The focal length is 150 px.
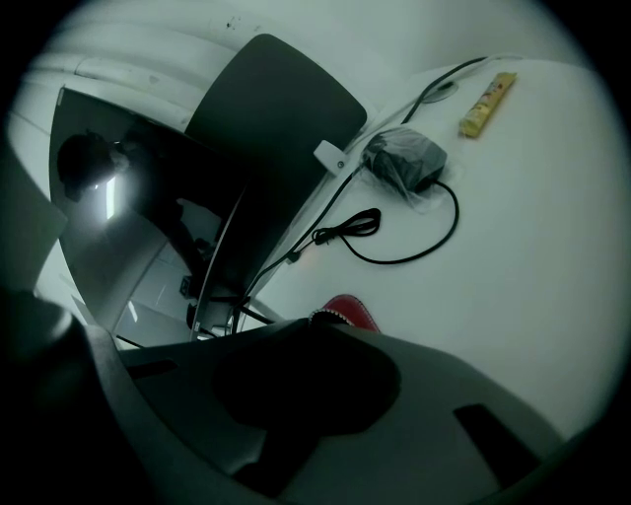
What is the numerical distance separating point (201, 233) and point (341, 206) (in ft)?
0.585

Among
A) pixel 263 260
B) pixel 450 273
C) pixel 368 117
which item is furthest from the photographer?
pixel 263 260

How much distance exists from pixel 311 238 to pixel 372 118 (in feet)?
0.838

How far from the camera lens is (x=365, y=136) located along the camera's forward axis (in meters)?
0.225

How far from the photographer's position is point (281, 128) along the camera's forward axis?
19.3 centimetres

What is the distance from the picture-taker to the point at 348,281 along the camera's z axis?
0.144 m

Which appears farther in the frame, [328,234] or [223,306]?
[223,306]

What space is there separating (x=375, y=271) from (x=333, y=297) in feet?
0.165

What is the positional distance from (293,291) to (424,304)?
0.170 m

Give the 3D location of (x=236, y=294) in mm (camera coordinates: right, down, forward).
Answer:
(-195, 115, 341)

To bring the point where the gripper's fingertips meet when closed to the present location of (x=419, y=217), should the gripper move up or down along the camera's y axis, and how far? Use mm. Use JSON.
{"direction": "up", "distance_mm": 79}

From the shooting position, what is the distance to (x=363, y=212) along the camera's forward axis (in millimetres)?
157

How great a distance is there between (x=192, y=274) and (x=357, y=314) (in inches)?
8.44

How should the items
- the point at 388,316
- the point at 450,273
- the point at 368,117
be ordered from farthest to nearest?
the point at 368,117 > the point at 388,316 > the point at 450,273

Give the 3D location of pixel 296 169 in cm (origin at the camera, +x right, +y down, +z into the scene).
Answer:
(-3.0, -13.6, 23.7)

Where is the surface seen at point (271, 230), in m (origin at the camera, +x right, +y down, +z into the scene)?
(-0.084, -0.036, 0.291)

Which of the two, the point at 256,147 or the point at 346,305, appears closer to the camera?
the point at 346,305

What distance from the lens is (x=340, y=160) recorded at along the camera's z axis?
23.5cm

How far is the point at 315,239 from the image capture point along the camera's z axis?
0.704ft

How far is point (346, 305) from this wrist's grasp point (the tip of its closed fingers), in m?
0.045

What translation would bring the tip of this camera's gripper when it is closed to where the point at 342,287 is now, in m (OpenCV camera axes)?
(0.036, -0.014, 0.040)

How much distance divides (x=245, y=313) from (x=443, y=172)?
1.219 ft

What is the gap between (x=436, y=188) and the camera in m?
0.102

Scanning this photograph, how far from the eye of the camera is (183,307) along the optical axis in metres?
0.205

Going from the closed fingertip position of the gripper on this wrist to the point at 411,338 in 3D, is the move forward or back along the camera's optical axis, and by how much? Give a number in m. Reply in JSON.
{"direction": "back", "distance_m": 0.027}

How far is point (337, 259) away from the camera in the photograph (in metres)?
0.169

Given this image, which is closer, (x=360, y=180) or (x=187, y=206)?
(x=187, y=206)
